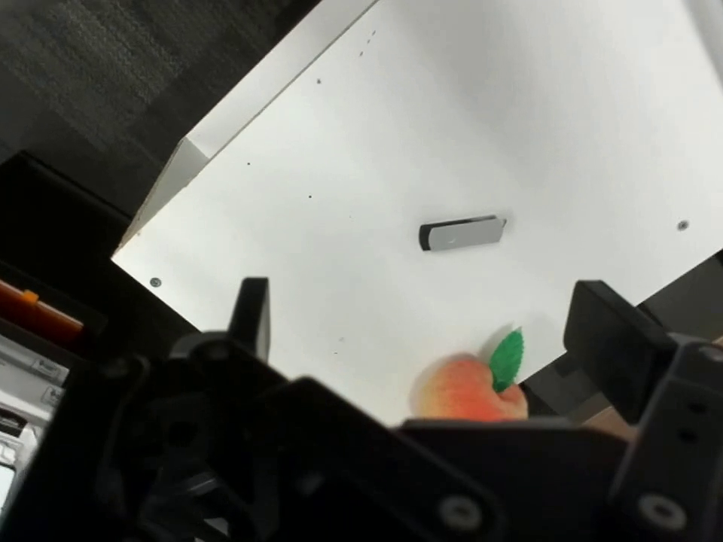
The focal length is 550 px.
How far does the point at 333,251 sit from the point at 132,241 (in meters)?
0.134

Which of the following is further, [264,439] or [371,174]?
[371,174]

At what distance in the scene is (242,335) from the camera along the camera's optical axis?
122mm

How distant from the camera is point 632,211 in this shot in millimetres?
396

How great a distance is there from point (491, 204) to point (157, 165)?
91.7 centimetres

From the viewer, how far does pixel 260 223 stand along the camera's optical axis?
1.189 ft

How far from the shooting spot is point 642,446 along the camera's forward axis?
3.25 inches

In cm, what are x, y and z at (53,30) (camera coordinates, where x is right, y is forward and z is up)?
(-56.8, 97.8, 44.4)

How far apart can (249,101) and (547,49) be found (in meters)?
0.365

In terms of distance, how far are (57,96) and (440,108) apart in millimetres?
967

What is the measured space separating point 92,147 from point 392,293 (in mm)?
930

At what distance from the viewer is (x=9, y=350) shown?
2.309 ft

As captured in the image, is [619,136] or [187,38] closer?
[619,136]

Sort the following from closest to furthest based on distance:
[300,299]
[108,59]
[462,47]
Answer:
[462,47]
[300,299]
[108,59]

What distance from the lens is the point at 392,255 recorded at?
1.266ft

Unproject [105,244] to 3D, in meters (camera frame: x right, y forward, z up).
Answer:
(-0.495, 1.033, 0.052)

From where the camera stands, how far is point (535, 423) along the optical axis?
0.328 feet

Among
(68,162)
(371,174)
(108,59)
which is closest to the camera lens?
(371,174)

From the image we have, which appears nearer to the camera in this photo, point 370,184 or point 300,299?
point 370,184

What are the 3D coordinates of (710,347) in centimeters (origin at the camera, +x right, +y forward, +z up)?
(7.3, 12.2, -1.6)

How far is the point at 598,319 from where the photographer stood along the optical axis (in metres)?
0.150

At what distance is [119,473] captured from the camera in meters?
0.079

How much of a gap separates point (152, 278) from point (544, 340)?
0.296 metres
